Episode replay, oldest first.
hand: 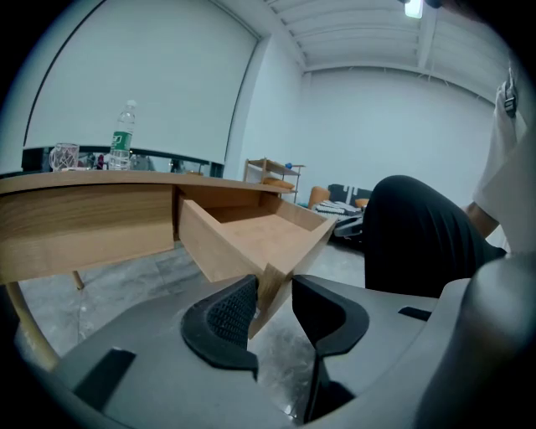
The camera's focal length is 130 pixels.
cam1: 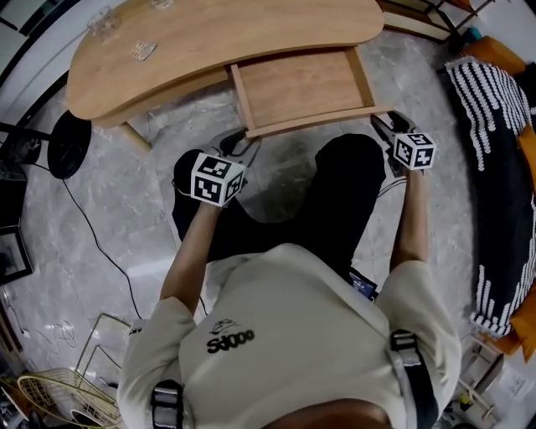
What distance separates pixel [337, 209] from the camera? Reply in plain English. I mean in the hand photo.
Maybe 1.06 m.
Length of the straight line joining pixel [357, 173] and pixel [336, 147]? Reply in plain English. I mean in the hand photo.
approx 0.48 m
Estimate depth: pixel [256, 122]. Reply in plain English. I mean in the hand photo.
Pixel [256, 122] sits about 1.15 m away.
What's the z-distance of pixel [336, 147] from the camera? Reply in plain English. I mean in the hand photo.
It's 1.56 m away.
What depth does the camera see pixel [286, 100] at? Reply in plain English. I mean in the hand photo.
Maybe 1.39 m.
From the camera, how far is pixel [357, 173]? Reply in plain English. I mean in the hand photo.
1.46 m.
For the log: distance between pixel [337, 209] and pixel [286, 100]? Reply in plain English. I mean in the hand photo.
1.63 m
